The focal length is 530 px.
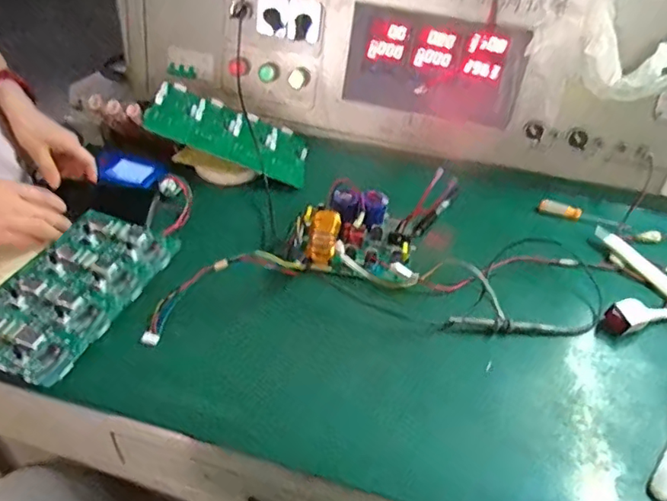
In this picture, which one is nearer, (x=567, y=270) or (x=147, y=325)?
(x=147, y=325)

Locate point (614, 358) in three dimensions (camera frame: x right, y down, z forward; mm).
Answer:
(303, 118, 579)

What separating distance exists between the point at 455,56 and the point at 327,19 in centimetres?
19.6

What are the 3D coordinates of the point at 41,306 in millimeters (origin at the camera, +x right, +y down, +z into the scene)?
(-314, 61, 554)

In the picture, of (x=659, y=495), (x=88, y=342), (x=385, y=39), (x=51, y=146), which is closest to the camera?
(x=659, y=495)

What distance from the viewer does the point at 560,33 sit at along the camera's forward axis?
74.6 centimetres

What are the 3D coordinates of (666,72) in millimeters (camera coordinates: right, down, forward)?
(413, -218, 697)

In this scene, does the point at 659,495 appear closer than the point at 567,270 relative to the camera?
Yes

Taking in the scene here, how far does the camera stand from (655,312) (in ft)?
2.038

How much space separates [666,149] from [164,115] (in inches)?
27.49

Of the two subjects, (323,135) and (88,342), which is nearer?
(88,342)

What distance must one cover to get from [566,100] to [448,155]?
17.5 cm

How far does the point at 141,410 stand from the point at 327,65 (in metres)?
0.583

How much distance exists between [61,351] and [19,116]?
1.065ft

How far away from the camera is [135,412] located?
0.508m

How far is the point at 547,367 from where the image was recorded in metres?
0.561

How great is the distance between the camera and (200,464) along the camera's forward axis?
515mm

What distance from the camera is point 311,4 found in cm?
81.1

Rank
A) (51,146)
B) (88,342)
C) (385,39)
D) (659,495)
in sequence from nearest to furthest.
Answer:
(659,495) < (88,342) < (51,146) < (385,39)

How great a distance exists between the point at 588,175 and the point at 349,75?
38.4 cm

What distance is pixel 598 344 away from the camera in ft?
1.951

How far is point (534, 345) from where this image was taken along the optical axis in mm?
585

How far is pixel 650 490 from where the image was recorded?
0.470m
